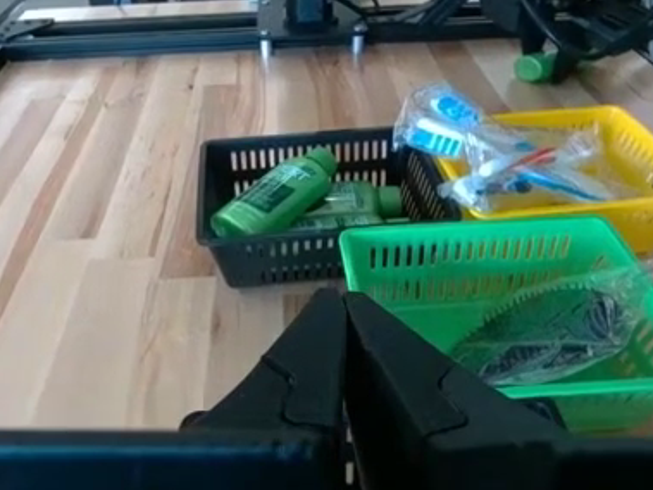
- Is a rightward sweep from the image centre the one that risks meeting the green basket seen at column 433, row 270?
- yes
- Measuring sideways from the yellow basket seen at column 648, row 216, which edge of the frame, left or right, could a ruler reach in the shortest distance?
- right
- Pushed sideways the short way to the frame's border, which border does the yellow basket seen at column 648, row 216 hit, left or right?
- right
